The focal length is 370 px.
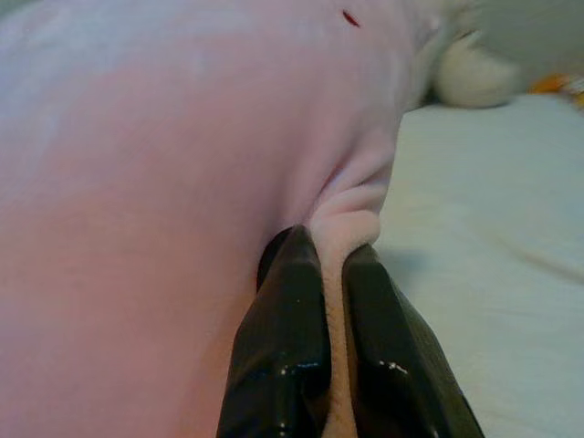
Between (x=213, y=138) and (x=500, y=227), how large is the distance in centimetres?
51.9

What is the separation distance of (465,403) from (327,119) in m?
0.084

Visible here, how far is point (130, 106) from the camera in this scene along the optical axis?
0.313 ft

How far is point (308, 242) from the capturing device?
0.083m

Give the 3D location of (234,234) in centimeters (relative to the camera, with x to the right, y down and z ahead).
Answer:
(-1.4, 0.4, 9.2)

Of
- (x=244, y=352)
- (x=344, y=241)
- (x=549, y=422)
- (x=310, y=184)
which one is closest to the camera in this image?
(x=244, y=352)

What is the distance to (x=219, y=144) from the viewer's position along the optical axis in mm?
97

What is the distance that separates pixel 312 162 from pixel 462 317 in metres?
0.332

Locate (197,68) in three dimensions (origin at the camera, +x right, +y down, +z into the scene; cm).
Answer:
(-2.7, -4.2, 10.4)

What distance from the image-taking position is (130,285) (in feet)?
0.263

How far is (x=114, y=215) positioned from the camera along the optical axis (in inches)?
3.24

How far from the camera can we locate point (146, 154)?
90 mm

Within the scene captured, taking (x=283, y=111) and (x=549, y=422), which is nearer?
(x=283, y=111)

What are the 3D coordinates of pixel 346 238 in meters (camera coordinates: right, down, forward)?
(0.012, 0.005, 0.086)

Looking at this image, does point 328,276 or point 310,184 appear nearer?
point 328,276

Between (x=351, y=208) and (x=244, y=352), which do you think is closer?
(x=244, y=352)

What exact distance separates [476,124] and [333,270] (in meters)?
0.946

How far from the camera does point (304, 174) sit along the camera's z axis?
10.7 cm

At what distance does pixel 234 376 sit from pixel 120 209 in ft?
0.150

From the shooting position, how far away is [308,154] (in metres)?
0.109

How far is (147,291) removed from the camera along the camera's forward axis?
81mm

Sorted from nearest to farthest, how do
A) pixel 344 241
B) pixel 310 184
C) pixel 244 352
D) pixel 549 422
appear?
1. pixel 244 352
2. pixel 344 241
3. pixel 310 184
4. pixel 549 422
